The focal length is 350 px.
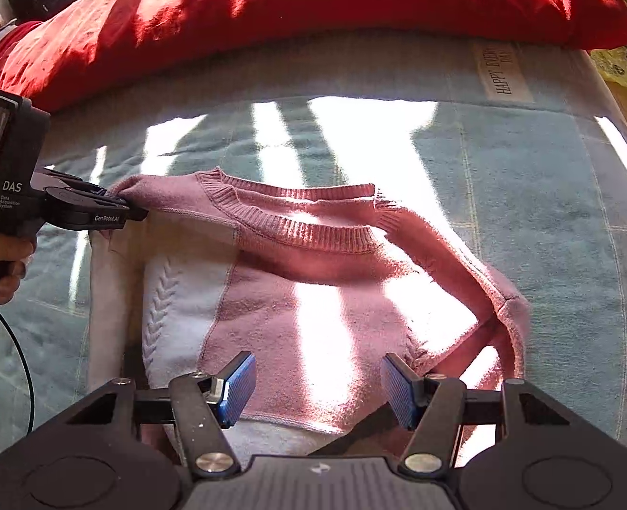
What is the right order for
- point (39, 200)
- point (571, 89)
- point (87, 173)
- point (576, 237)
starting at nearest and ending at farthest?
point (39, 200) → point (576, 237) → point (571, 89) → point (87, 173)

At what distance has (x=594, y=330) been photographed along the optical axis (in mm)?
290

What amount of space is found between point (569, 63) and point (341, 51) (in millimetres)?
418

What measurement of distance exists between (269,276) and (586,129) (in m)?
0.50

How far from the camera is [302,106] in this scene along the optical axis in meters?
0.47

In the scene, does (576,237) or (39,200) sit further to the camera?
(576,237)

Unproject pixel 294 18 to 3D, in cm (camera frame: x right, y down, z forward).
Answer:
(-3.3, -38.8, 48.5)

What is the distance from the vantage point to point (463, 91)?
0.44m

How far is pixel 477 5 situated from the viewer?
0.42 metres

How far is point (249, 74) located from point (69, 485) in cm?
60.0

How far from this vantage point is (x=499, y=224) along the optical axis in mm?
358

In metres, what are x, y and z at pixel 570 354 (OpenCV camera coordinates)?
(0.272, 0.100, 0.289)

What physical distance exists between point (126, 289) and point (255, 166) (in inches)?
8.95

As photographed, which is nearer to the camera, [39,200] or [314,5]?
[39,200]

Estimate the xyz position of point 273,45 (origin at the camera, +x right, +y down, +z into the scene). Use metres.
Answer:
(-0.073, -0.374, 0.547)

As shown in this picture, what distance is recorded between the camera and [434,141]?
415mm

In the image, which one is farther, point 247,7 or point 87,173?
point 87,173

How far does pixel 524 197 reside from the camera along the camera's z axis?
364mm

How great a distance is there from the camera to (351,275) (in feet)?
0.95

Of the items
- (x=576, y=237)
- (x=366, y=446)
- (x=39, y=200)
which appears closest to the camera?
(x=39, y=200)

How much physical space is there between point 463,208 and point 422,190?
0.05 meters

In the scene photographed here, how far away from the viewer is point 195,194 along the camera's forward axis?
12.06 inches

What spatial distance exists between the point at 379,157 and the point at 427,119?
96 millimetres
